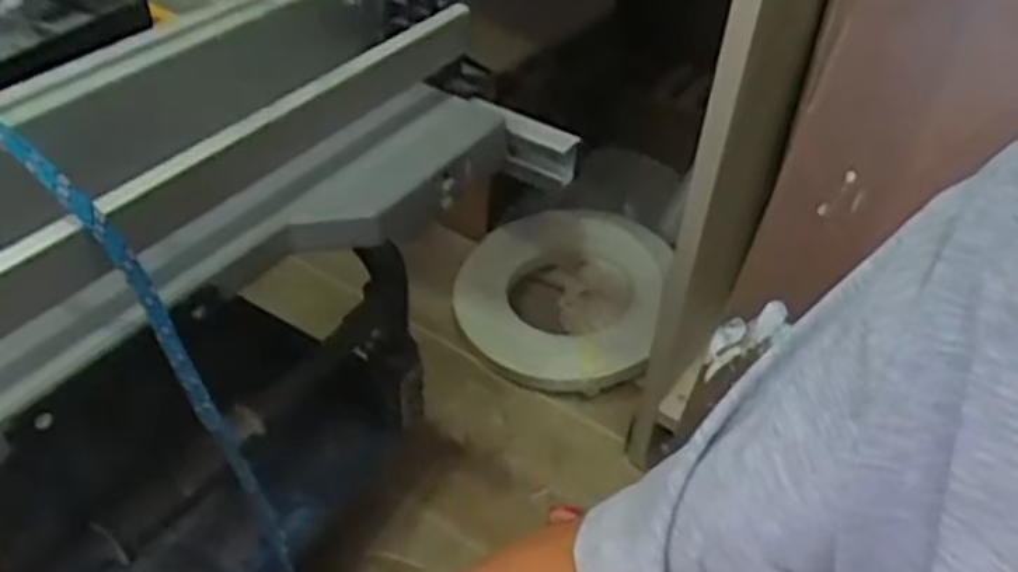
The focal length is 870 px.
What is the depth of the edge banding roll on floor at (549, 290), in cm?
108.3
